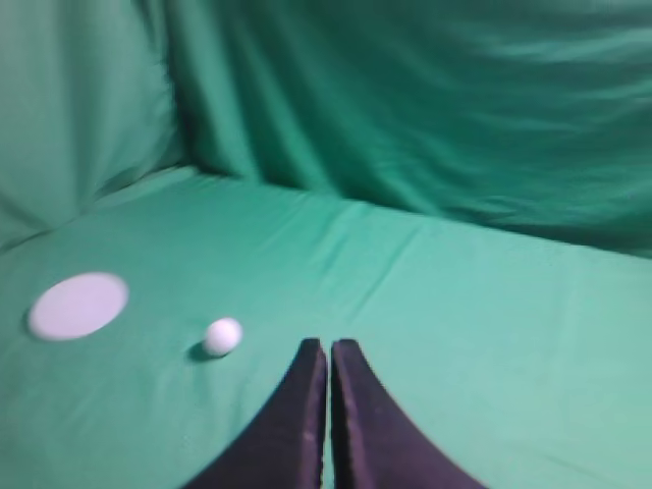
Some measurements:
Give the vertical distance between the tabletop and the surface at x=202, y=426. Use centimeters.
About 0.0 centimetres.
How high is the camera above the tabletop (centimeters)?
About 43.8 centimetres.
